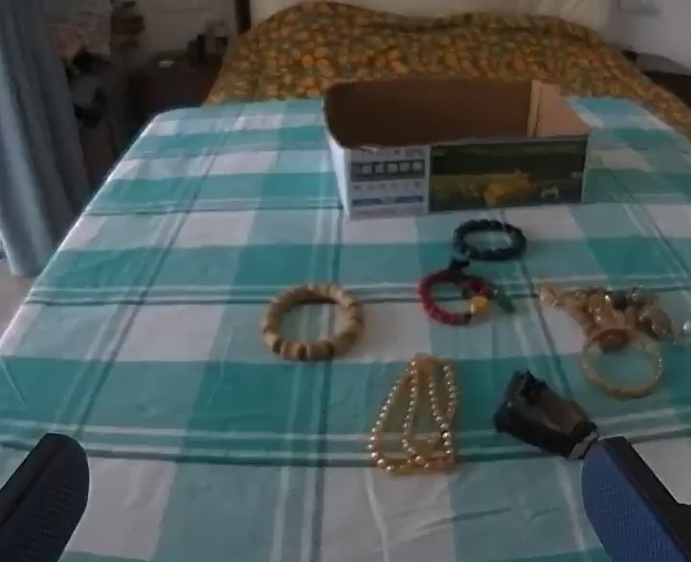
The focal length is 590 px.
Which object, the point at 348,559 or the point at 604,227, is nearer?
the point at 348,559

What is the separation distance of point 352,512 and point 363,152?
1.201 feet

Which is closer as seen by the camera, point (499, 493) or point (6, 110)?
point (499, 493)

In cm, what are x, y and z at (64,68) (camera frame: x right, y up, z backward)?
(-112.7, 85.3, -208.2)

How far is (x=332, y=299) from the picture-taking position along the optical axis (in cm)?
50.0

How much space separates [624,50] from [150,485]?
3096 mm

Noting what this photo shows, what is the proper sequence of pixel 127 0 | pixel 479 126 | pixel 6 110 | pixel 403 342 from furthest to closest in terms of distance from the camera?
pixel 127 0 > pixel 6 110 > pixel 479 126 > pixel 403 342

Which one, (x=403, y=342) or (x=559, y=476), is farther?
(x=403, y=342)

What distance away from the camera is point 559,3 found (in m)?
2.388

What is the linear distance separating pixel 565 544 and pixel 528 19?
251.6 centimetres

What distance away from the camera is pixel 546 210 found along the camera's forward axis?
2.082 ft

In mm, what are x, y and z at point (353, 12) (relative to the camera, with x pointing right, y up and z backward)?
(38, 1112, -2286)

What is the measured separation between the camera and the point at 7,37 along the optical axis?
1575 mm

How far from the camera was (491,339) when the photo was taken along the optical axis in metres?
0.456

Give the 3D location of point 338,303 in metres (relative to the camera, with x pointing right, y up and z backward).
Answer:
(-0.006, -0.018, -0.495)

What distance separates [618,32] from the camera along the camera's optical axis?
103.12 inches

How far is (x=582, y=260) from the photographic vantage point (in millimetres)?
549

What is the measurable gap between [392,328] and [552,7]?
2.493 m

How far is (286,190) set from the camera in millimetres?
691

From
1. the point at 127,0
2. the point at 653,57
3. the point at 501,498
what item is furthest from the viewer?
the point at 653,57

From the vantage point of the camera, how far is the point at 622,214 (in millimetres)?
624

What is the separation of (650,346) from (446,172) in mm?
276

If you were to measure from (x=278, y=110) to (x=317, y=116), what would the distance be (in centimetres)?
8.0
